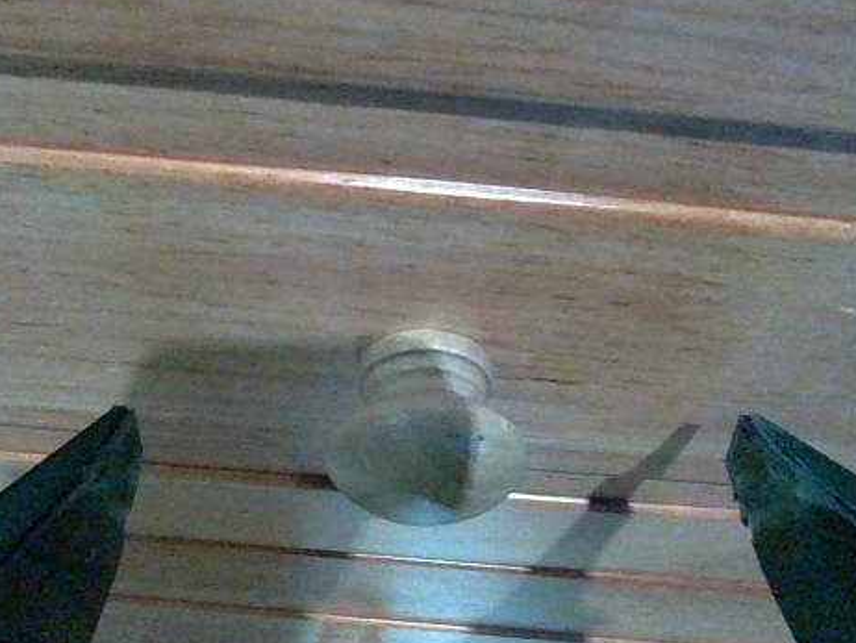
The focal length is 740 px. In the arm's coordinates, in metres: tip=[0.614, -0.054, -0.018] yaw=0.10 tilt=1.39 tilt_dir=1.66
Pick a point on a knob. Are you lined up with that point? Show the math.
Knob: at (427, 443)
Spot straight below the gripper: (431, 440)
Error right in the picture ≈ -0.003 m
Error up in the picture ≈ -0.009 m
Picture right, in the arm's axes = (cos(yaw), sin(yaw)) = (cos(0.10), sin(0.10)) = (0.995, 0.100)
Picture up, in the arm's axes = (-sin(yaw), cos(yaw)) = (-0.100, 0.995)
Move = error right · picture right + error up · picture up = -0.003 · (0.995, 0.100) + (-0.009) · (-0.100, 0.995) = (-0.002, -0.009) m
Target = tip + move = (0.614, -0.054) + (-0.002, -0.009) = (0.612, -0.063) m
Distance to move = √((-0.002)² + (-0.009)²) = 0.009 m
Lined up (within 0.02 m)? 0.009 < 0.02, so yes
